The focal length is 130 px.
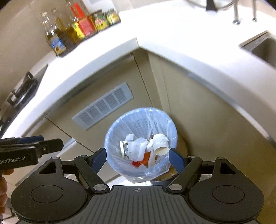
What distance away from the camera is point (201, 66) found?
171 millimetres

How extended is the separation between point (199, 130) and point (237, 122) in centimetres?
18.2

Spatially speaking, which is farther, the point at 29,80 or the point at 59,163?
the point at 29,80

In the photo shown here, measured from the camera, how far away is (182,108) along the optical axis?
1.296 feet

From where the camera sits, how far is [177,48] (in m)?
0.208

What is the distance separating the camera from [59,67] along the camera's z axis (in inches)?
16.17

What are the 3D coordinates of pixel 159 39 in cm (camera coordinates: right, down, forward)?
(5.3, -18.5, 25.3)

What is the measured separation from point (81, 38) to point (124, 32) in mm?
306

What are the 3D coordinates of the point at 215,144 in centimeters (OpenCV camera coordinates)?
(21.3, 6.7, 30.0)

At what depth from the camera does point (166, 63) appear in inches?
12.19

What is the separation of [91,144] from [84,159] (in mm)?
485

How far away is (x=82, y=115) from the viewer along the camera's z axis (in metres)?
0.425

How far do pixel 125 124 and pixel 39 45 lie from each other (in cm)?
77.4

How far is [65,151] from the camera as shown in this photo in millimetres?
491

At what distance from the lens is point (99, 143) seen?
56.4cm

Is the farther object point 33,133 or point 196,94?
point 33,133

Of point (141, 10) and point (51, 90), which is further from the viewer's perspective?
point (141, 10)

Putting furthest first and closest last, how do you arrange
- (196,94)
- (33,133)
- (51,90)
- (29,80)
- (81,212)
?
(29,80), (33,133), (51,90), (196,94), (81,212)

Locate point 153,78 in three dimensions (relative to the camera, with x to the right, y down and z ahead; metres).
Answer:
(0.065, -0.156, 0.469)

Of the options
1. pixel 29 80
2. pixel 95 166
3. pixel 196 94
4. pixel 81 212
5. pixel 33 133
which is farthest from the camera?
pixel 29 80

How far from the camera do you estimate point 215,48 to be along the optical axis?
17.2cm

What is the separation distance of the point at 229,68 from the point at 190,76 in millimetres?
109
